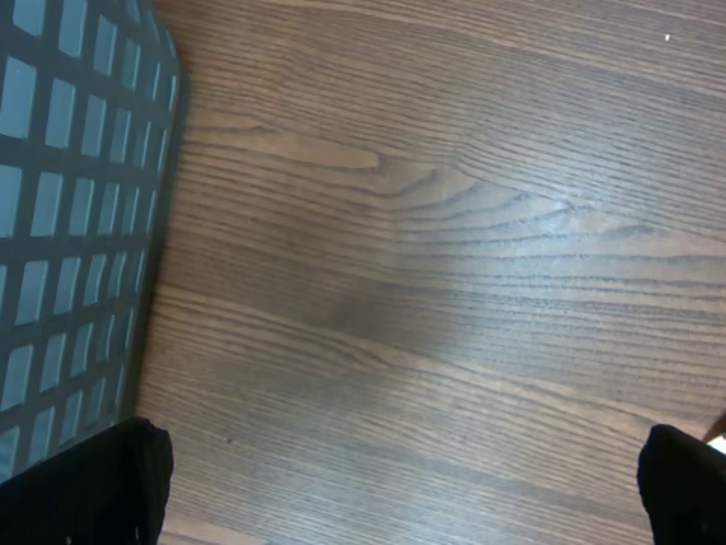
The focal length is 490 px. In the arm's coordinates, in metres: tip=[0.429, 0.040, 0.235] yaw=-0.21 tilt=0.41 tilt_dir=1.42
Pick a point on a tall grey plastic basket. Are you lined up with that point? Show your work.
Tall grey plastic basket: pixel (52, 96)
Spot straight below the gripper: (406, 306)
Error right in the picture ≈ -0.140 m
Error up in the picture ≈ 0.098 m
Picture right, in the arm's axes = (cos(yaw), sin(yaw)) = (cos(-0.21), sin(-0.21)) = (0.978, -0.208)
Picture up, in the arm's axes = (-sin(yaw), cos(yaw)) = (0.208, 0.978)
Move = error right * picture right + error up * picture up = -0.140 * (0.978, -0.208) + 0.098 * (0.208, 0.978) = (-0.117, 0.125) m
Target = tip + move = (0.429, 0.040) + (-0.117, 0.125) = (0.312, 0.165) m
Distance to move = sqrt((-0.117)^2 + 0.125^2) = 0.171 m
Lined up (within 0.02 m)? 0.171 >= 0.02, so no
